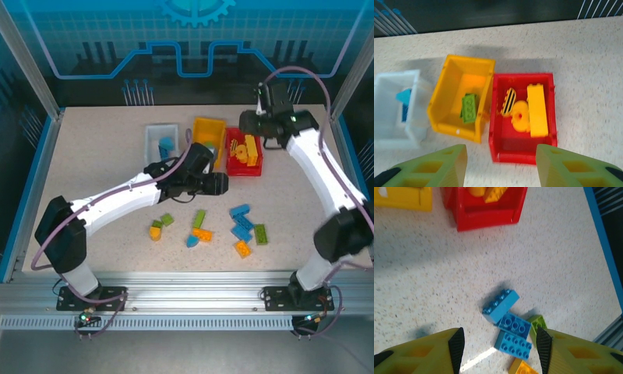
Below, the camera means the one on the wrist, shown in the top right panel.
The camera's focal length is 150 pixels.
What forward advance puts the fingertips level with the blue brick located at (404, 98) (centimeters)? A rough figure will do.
The along-axis distance from the fingertips to the blue brick located at (404, 98) works out to 25 cm.
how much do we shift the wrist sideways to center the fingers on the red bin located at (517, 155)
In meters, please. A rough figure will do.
The left/right gap between the gripper fingers and the red bin located at (517, 155) measures 0.03 m right.
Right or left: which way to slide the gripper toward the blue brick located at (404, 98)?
Measured against the claw, the blue brick located at (404, 98) lies left.
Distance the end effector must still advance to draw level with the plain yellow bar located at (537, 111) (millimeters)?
The remaining forward travel before the fingers are even with the plain yellow bar located at (537, 111) is 181 mm.
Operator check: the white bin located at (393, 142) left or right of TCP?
With the gripper as reference, the white bin located at (393, 142) sits to the left.
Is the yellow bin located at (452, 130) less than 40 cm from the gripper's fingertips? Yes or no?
Yes.
